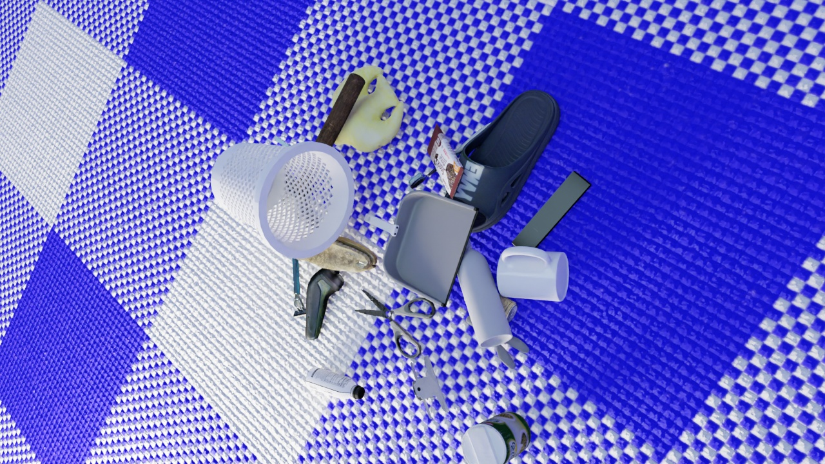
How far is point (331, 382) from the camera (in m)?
1.060
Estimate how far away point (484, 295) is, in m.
0.896
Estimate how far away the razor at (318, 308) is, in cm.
111.4
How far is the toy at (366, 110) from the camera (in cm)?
109.7
